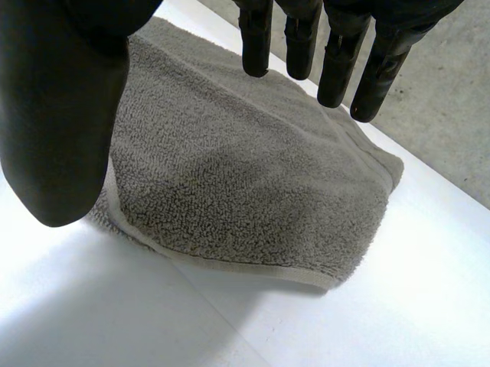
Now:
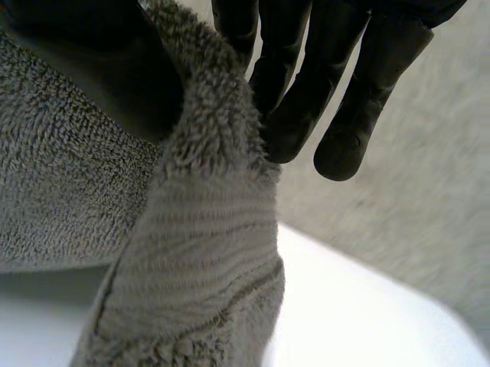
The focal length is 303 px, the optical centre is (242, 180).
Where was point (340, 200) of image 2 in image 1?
out of view
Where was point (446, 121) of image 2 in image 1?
out of view
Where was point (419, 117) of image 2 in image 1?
out of view
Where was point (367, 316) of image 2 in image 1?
out of view
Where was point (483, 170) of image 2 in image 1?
out of view
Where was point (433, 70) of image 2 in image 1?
out of view
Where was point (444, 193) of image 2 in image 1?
out of view
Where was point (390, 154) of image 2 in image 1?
out of view
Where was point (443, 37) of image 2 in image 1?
out of view
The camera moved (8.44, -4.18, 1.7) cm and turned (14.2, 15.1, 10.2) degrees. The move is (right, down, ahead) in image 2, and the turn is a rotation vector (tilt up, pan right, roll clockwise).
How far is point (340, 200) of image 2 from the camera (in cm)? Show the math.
Same point in image 1: out of view, so can't triangulate
Depth by eye ~ 58.0 cm
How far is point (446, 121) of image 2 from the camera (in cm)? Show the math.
Same point in image 1: out of view, so can't triangulate
Depth by eye ~ 51.5 cm
